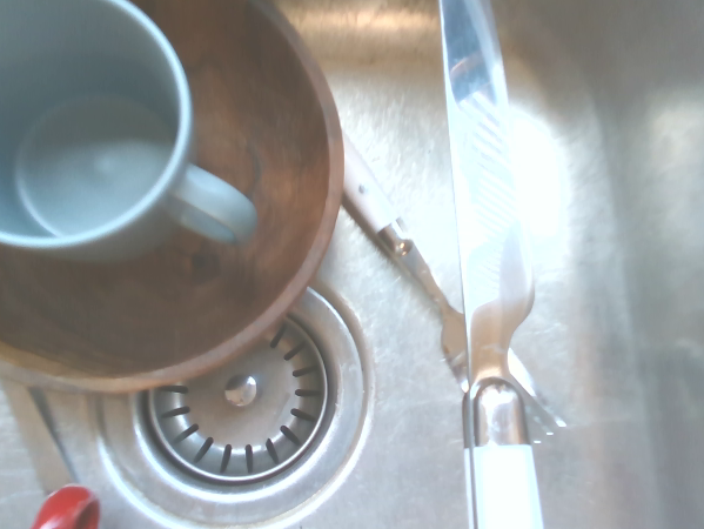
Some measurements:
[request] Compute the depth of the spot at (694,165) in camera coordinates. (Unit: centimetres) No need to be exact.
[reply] 27 cm
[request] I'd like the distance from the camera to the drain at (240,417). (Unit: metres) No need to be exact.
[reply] 0.32 m
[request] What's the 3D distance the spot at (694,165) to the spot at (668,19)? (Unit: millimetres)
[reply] 57 mm
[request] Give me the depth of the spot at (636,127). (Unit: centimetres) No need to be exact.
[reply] 30 cm
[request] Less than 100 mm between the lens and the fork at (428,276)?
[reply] no
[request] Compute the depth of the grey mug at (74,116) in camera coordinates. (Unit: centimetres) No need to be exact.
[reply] 30 cm
